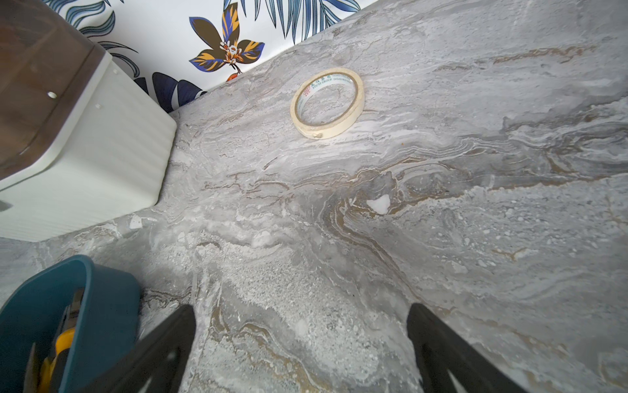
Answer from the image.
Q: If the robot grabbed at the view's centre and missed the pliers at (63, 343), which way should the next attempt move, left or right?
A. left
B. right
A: A
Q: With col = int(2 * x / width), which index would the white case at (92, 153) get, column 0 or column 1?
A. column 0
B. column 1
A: A
